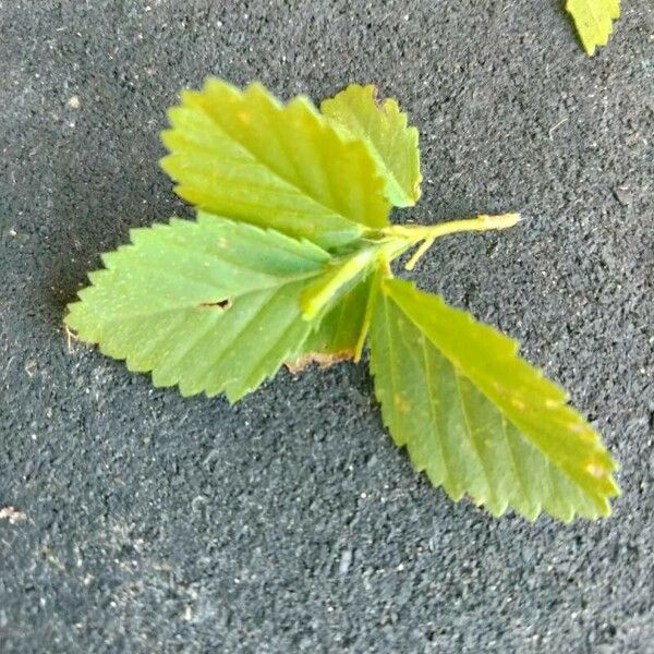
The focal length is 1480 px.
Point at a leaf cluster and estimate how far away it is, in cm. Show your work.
Location: (331, 293)
Edges: (161, 162), (606, 498)
Apparent size = sqrt((606 - 161)^2 + (498 - 162)^2) = 558 px
True size ≈ 6.3 cm
Depth = focal length * true size / apparent size = 1480 * 6.3 / 558 = 16.7 cm
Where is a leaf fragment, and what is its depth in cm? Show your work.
Location: (201, 304)
Edges: (65, 319), (323, 269)
Apparent size = sqrt((323 - 65)^2 + (319 - 269)^2) = 263 px
True size ≈ 3.0 cm
Depth = focal length * true size / apparent size = 1480 * 3.0 / 263 = 16.9 cm
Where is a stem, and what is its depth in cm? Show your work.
Location: (444, 231)
Edges: (384, 234), (519, 216)
Apparent size = sqrt((519 - 384)^2 + (234 - 216)^2) = 136 px
True size ≈ 1.6 cm
Depth = focal length * true size / apparent size = 1480 * 1.6 / 136 = 17.4 cm
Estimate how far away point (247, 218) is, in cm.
16.8
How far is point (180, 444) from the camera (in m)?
0.175
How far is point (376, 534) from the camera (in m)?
0.175
